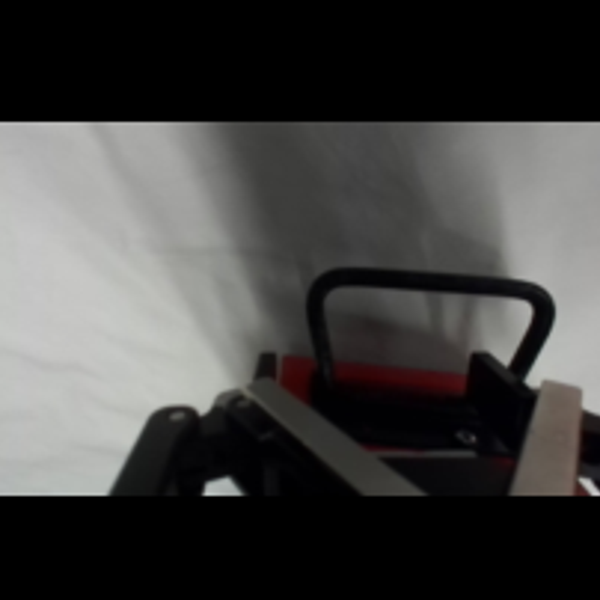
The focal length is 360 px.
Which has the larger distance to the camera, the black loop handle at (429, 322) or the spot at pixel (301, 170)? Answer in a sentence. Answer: Between the black loop handle at (429, 322) and the spot at pixel (301, 170), the object deeper in the scene is the black loop handle at (429, 322).
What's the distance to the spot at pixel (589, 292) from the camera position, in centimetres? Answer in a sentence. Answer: The range from the camera to the spot at pixel (589, 292) is 19 centimetres.
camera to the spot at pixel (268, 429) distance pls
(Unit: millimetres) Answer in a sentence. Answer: The spot at pixel (268, 429) is at a depth of 94 millimetres.
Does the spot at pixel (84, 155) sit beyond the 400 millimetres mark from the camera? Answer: No
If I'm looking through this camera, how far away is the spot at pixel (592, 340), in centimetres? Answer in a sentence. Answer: From the lens, the spot at pixel (592, 340) is about 20 centimetres away.
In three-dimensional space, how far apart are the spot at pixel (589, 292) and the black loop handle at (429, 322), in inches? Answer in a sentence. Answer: The direct distance between the spot at pixel (589, 292) and the black loop handle at (429, 322) works out to 3 inches.
